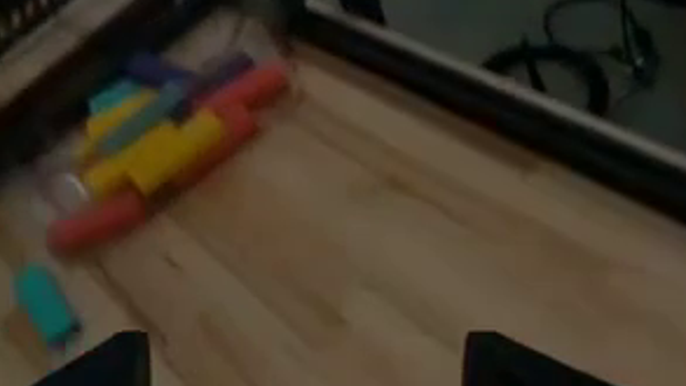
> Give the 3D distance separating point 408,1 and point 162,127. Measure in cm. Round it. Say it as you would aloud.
One hundred sixty-one centimetres.
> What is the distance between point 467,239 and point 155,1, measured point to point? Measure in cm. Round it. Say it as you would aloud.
Forty-one centimetres.
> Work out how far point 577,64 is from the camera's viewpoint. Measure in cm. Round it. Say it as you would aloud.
One hundred seventy-one centimetres.
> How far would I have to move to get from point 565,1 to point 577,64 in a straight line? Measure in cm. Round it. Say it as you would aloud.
Twenty-two centimetres.
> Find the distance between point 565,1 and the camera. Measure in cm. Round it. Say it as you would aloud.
One hundred eighty-six centimetres.
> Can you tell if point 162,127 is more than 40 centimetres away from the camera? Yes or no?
Yes.
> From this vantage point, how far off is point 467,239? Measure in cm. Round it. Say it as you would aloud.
Forty-six centimetres.
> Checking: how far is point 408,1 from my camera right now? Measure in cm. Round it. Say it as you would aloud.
Two hundred seven centimetres.
